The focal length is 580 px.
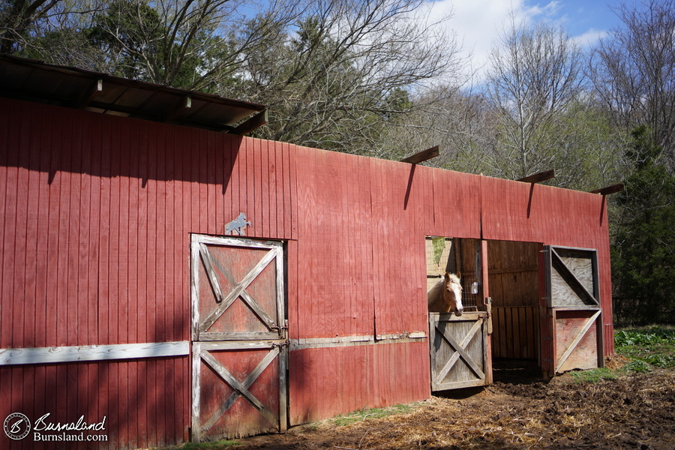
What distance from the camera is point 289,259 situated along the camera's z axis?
732 cm

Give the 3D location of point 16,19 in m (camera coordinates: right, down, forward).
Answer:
(-6.15, -3.92, 11.12)

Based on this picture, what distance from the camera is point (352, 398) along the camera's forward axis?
767 cm

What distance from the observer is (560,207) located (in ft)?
36.4

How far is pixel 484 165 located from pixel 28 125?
16.9 m

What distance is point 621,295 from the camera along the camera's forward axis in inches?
781

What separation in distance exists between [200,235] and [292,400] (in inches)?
90.8

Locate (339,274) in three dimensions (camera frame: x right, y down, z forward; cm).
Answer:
(3, 66, 780)

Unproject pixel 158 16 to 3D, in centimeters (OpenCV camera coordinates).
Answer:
(-406, -474, 1320)

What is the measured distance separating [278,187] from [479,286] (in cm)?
405

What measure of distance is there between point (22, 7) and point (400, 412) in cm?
1047

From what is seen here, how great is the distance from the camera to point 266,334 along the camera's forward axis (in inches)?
274

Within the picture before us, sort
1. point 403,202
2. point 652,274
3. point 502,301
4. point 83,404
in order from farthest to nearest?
point 652,274 > point 502,301 > point 403,202 > point 83,404

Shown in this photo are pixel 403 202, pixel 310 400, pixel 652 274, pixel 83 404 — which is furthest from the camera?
pixel 652 274

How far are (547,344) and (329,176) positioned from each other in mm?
5119

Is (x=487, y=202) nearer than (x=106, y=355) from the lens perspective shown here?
No

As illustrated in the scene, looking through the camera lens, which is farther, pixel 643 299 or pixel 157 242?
pixel 643 299

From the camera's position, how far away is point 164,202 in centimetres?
639

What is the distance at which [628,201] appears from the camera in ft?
69.3

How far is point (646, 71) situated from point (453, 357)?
23837 mm

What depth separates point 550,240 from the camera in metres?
10.8

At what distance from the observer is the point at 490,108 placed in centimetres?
2455

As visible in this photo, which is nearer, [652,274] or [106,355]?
[106,355]
